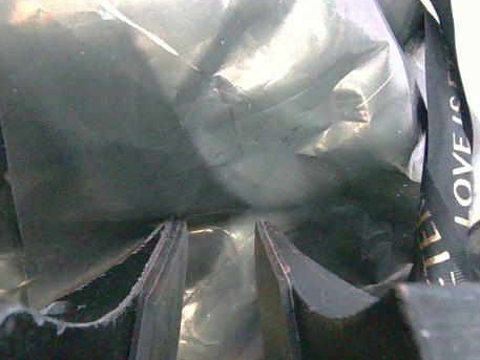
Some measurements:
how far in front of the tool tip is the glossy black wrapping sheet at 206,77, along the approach around 1.5 cm
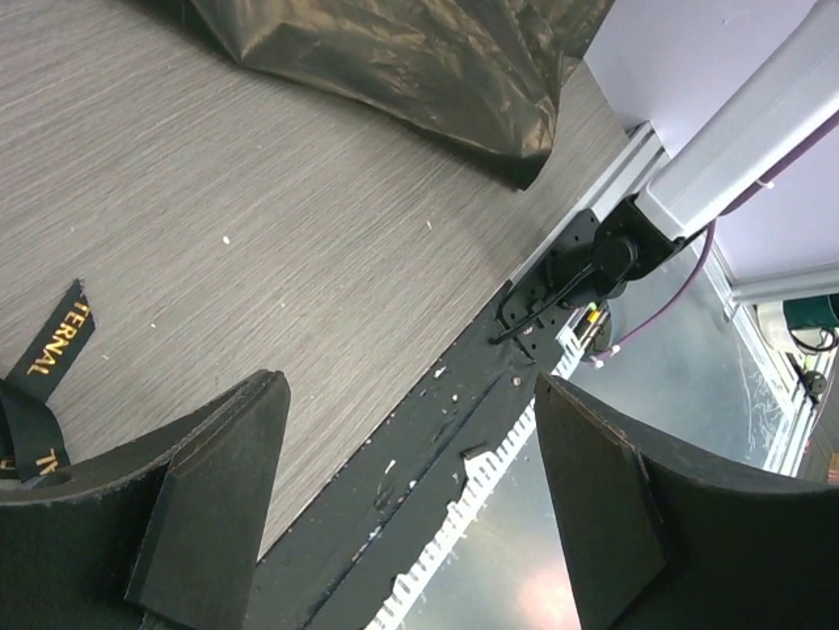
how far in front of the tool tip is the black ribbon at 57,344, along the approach around 10.9 cm
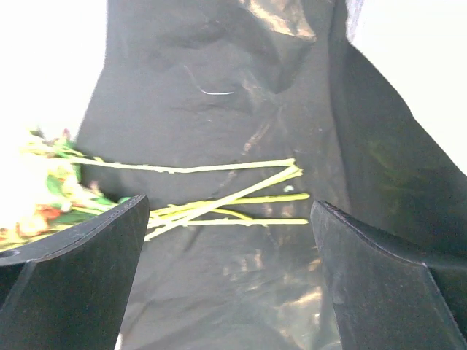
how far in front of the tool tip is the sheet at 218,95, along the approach around 19.3 cm
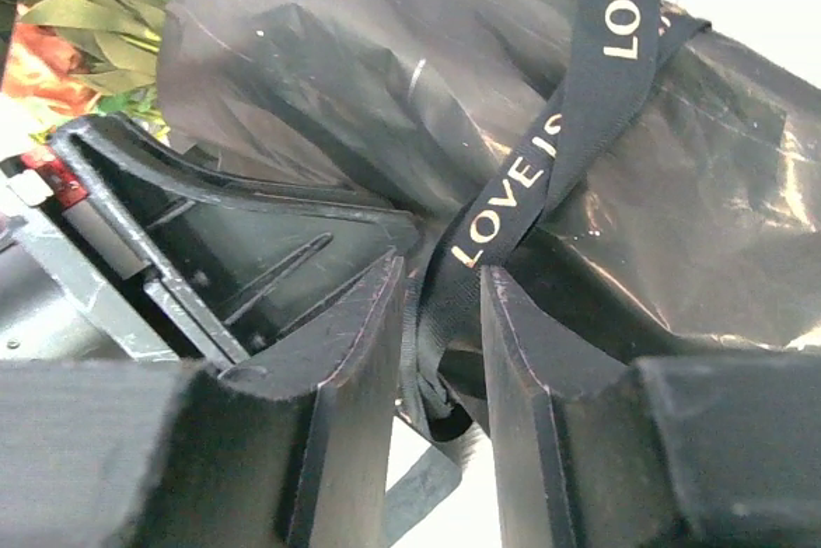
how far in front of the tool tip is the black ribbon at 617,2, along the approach around 5.9 cm
